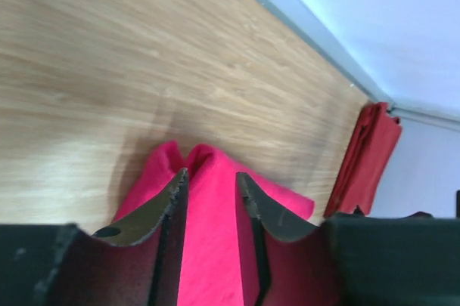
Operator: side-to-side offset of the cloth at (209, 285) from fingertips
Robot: Left 0.2 in.
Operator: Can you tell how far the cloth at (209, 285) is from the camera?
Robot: Roughly 10.2 in.
